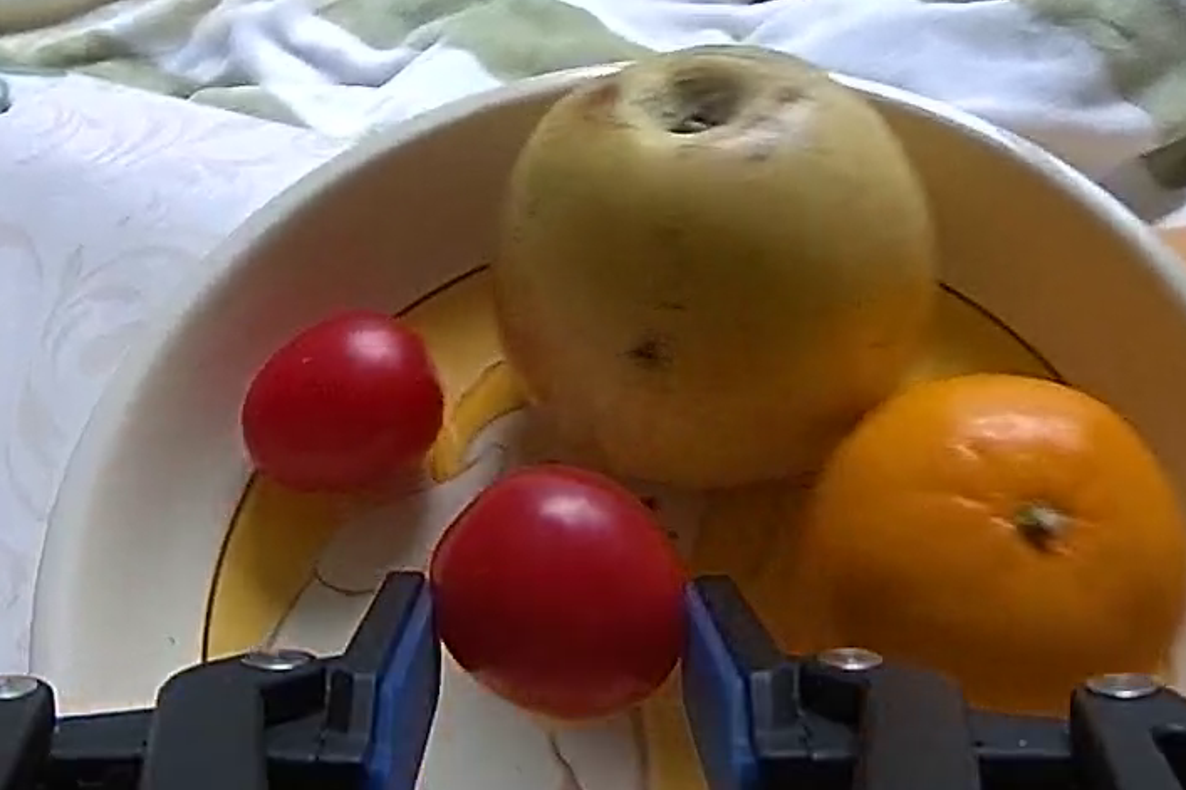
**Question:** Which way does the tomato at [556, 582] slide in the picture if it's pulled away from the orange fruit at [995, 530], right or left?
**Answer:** Left

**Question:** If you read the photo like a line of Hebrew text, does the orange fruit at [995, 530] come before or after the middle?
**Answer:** Before

